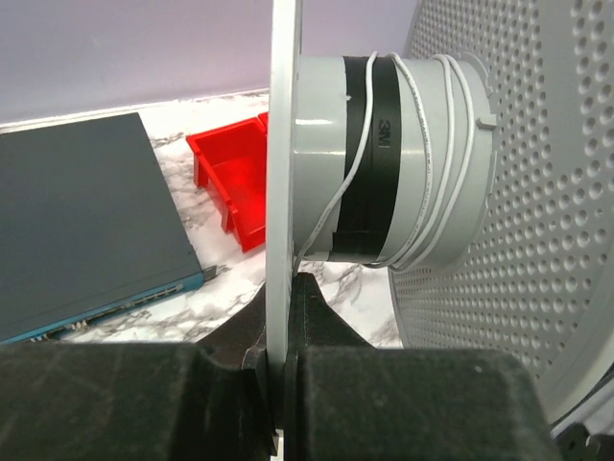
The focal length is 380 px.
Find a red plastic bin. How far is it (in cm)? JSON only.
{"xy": [228, 153], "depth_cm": 60.8}
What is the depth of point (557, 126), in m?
0.091
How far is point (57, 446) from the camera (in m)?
0.030
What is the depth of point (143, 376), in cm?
3.3
